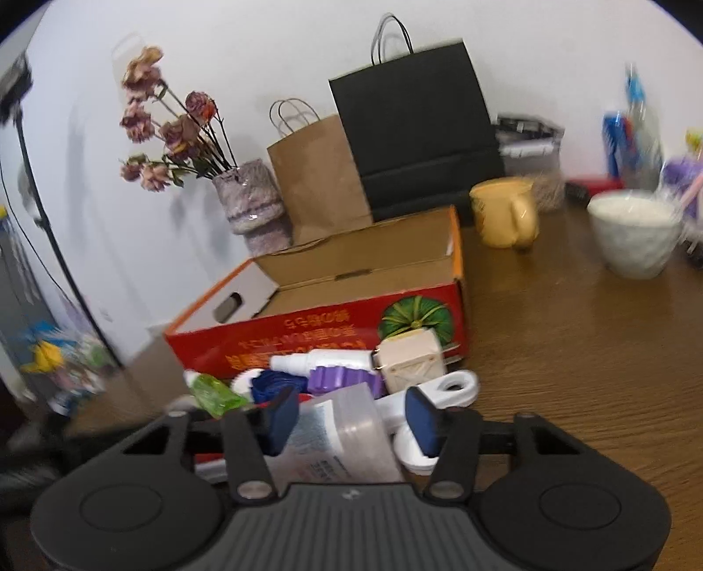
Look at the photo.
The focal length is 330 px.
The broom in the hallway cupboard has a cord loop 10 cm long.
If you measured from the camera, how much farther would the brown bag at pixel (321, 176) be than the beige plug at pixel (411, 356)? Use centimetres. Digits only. 39.5
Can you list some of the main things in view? Flowers in a vase, paper bags, an open box, a mug, a bowl
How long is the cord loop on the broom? The cord loop on the broom is 10 cm long.
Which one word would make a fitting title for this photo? Tabletop
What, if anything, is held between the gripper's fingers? Nothing clearly held
